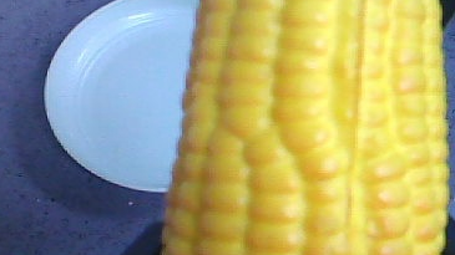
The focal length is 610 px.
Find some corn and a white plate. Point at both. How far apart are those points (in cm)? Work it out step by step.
Corn: pixel (309, 195), depth ≈ 8.5 cm
White plate: pixel (115, 81), depth ≈ 51.5 cm
Gap across the image ≈ 15.1 cm
Depth gap = 51.5 - 8.5 = 43.0 cm
Distance = √(gap across the image² + depth gap²) = √(15.1² + 43.0²) = 45.6 cm
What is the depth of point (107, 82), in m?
0.513
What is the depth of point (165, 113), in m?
0.503
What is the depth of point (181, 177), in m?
0.093
